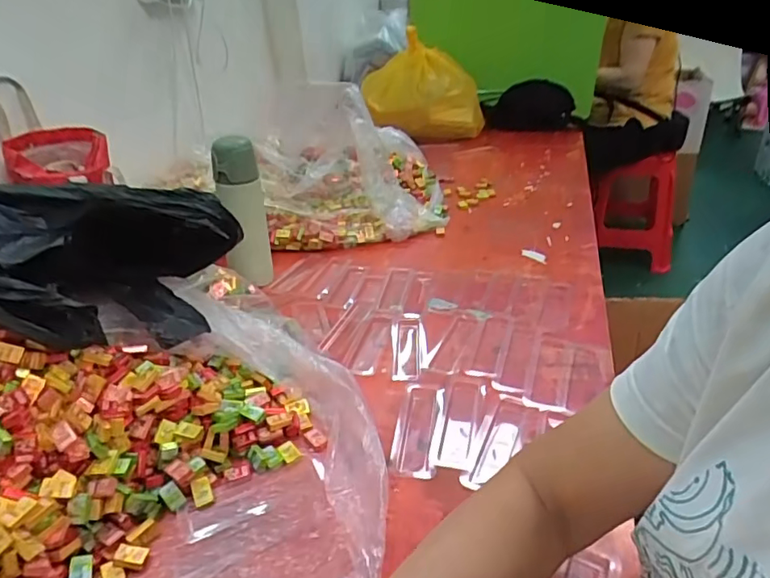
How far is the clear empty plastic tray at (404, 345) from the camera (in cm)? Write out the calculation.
Opposite edges: (406, 318), (406, 381)
Actual span ≈ 8.4 cm
Span in the image = 381 − 318 = 63 px
Focal length ≈ 530 px
Depth = focal length × actual span / span in the image = 530 × 8.4 / 63 = 70.7 cm
